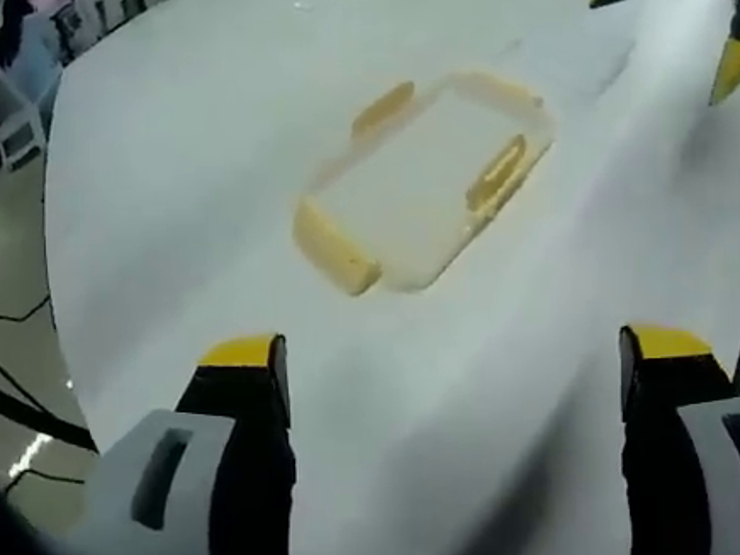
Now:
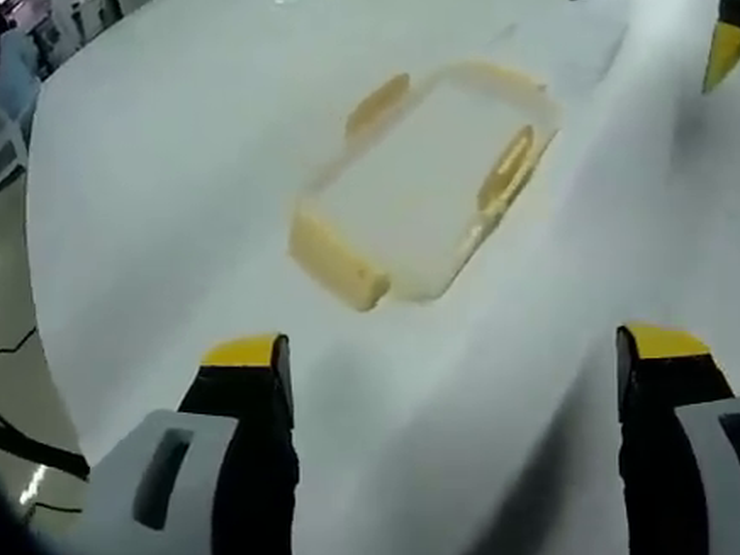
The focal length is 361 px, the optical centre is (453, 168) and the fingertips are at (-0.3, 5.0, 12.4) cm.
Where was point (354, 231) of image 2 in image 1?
[353, 225]
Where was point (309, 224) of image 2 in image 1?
[311, 217]
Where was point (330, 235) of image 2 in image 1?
[329, 228]
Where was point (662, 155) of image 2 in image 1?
[659, 171]
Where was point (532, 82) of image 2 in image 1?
[529, 95]
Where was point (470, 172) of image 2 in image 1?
[461, 177]
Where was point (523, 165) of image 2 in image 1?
[514, 173]
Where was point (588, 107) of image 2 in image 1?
[587, 120]
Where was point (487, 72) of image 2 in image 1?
[488, 84]
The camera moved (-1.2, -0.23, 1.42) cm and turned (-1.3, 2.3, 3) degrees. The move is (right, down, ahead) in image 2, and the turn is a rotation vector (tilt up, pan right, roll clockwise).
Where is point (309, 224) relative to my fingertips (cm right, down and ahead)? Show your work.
Match in image 1: (311, 217)
Lens distortion: small
Corrected for the turn = (311, 217) rotated by (1.3, -2.3, -3) degrees = (297, 217)
Disparity in x = 297 - 309 = -12 px
Pixels from centre = 297 - 453 = -156 px
Depth = (focal length × move right - pixels from centre × move ahead) / disparity = (361 × (-1.2) - (-156) × 1.42) / (-12) = (-433.2 - (-221.52)) / (-12) = -211.68 / (-12) = 17.6 cm
Right of the camera ≈ -7.5 cm
Down from the camera ≈ 3.0 cm
Offset = (right, down, depth) - fingertips = (-7.5, 3.0, 17.6) - (-0.3, 5.0, 12.4) = (-7.2, -2.0, 5.2) cm
If I closed now, would that point be between the fingertips? no
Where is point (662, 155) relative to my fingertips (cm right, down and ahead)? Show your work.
Match in image 1: (659, 171)
Lens distortion: too large to triangulate
Depth by eye ≈ 24.2 cm
Right of the camera ≈ 15.9 cm
Down from the camera ≈ -1.0 cm
Offset = (right, down, depth) - fingertips = (15.9, -1.0, 24.2) - (-0.3, 5.0, 12.4) = (16.2, -6.0, 11.8) cm
If I closed now, would that point be between the fingertips? no
